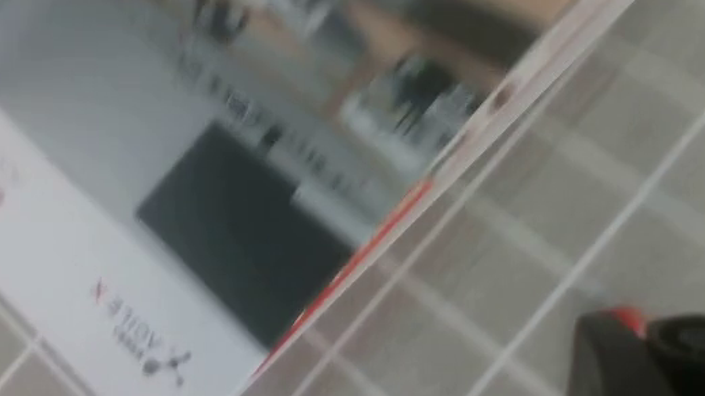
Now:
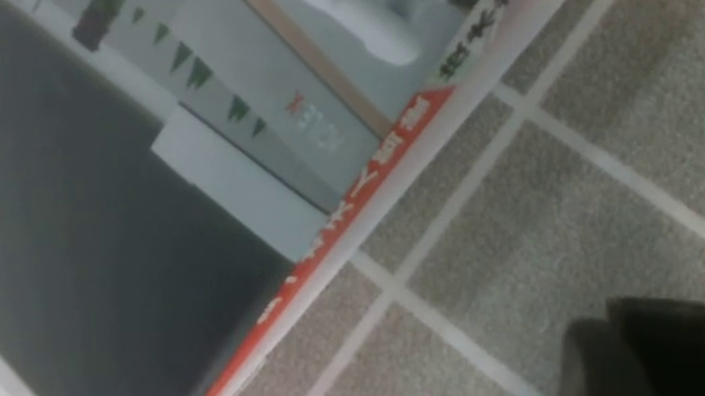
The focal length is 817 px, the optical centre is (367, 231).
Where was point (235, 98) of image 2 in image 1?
[336, 175]
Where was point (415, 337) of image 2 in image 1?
[407, 298]
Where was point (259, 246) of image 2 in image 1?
[341, 242]
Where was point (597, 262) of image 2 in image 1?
[494, 266]
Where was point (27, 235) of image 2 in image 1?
[223, 234]
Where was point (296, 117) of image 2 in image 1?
[364, 186]
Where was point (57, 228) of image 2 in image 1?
[240, 231]
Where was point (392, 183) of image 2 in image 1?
[402, 224]
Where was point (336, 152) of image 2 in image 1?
[381, 203]
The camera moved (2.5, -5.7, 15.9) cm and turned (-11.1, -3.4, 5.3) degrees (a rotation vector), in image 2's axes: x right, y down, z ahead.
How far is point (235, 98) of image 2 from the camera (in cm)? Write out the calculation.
In image 1: (336, 175)
Lens distortion: small
With the camera's turn undone = (336, 175) rotated by (11.1, 3.4, -5.3) degrees = (372, 13)
Parallax in x = 372 - 235 = 137 px
Pixels from centre = 372 - 367 = 5 px
Depth = (focal length × move right - pixels from centre × move ahead) / parallax = (817 × 2.5 - 5 × 15.9) / 137 = (2042.5 - 79.5) / 137 = 1963 / 137 = 14.3 cm
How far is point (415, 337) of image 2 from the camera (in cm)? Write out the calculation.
In image 1: (407, 298)
Lens distortion: small
With the camera's turn undone = (407, 298) rotated by (11.1, 3.4, -5.3) degrees = (455, 133)
Parallax in y = 133 - 337 = -204 px
Pixels from centre = 133 - 231 = -98 px
Depth = (focal length × move down - pixels from centre × move ahead) / parallax = (817 × (-5.7) - (-98) × 15.9) / (-204) = (-4656.9 - (-1558.2)) / (-204) = -3098.7 / (-204) = 15.2 cm
